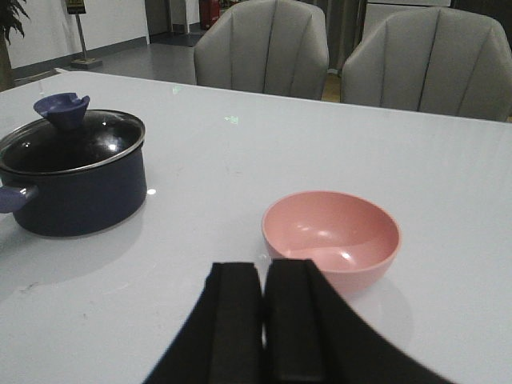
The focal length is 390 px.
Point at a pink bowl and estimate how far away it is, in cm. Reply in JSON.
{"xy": [337, 230], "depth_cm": 44.4}
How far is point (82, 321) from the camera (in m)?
0.357
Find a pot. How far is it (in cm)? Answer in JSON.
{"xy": [74, 178], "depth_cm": 42.2}
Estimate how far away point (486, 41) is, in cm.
111.5
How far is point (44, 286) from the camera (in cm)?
39.5
